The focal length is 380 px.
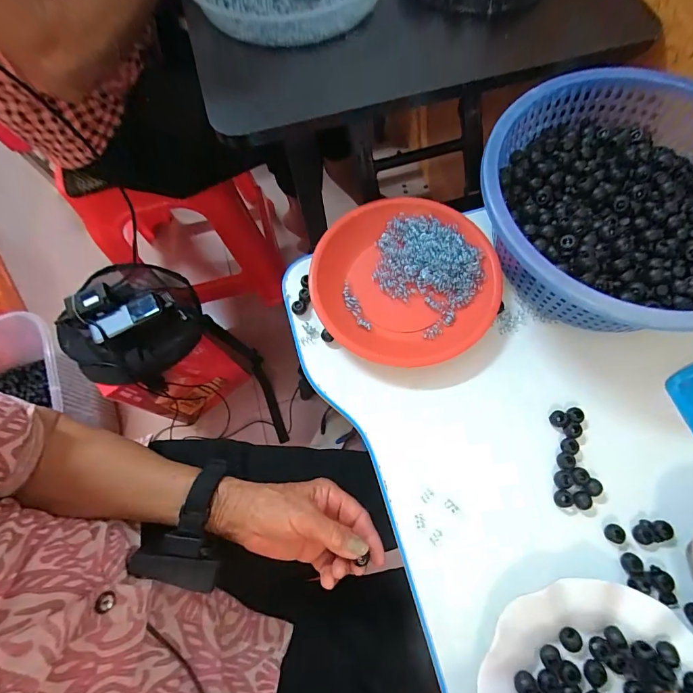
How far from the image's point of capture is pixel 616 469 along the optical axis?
33.5cm

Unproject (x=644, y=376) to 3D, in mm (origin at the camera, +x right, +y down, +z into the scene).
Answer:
(297, 29, 359)

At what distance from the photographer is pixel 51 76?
0.459 meters

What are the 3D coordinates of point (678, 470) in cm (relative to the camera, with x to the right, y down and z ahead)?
(30.6, 11.4, 33.0)

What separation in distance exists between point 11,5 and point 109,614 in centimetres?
58.6

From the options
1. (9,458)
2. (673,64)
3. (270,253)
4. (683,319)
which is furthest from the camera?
(270,253)

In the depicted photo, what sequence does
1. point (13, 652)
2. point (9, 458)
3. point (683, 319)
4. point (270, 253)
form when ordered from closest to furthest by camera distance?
point (13, 652), point (683, 319), point (9, 458), point (270, 253)

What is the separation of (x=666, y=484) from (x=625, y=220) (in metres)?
0.249

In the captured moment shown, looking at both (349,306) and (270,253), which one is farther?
(270,253)

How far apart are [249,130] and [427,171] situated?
112.1 centimetres

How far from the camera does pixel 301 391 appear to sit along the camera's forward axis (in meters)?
1.001

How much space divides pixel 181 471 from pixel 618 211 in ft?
1.612

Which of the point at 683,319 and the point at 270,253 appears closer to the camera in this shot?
the point at 683,319

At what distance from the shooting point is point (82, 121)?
0.592m

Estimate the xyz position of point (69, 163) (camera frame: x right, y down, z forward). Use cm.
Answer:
(-44.7, -29.7, 65.1)

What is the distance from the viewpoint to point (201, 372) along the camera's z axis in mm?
870

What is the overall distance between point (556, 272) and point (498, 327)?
96 millimetres

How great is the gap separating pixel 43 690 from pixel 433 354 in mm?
362

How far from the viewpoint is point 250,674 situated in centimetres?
36.9

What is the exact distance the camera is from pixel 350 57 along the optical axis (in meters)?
0.449

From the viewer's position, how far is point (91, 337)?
0.728 metres

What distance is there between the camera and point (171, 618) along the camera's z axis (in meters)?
0.342
